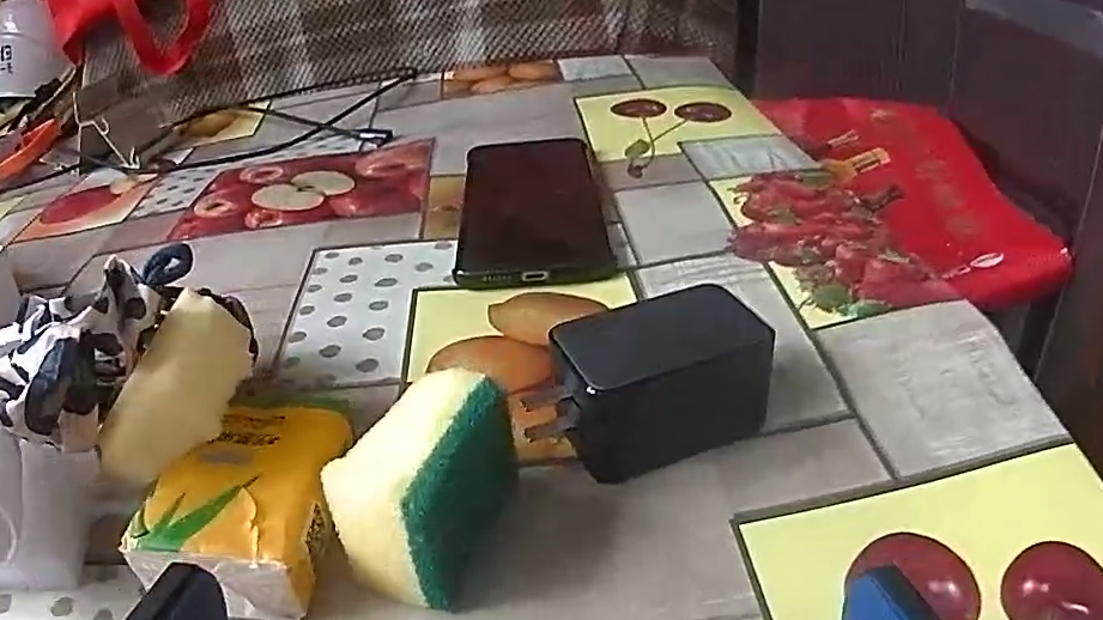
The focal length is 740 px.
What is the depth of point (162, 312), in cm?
20.1
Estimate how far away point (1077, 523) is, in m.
0.177
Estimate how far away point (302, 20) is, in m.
0.695
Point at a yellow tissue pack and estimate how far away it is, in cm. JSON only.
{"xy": [243, 502], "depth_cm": 18.7}
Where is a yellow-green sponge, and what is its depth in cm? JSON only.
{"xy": [422, 488], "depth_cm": 17.2}
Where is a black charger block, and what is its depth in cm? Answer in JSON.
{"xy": [662, 382], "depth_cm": 21.3}
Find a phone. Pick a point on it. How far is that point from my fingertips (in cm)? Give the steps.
Where the fingertips would meet: pixel (539, 559), depth: about 12.9 cm
Phone: pixel (529, 210), depth: about 37.8 cm
Forward = object depth - fingertip depth = 37.8 - 12.9 = 24.9 cm
Right of the fingertips: about -0.3 cm
Down from the fingertips: about -11.2 cm
Straight-line distance = sqrt(forward^2 + right^2 + down^2) = sqrt(24.9^2 + (-0.3)^2 + (-11.2)^2) = 27.3 cm
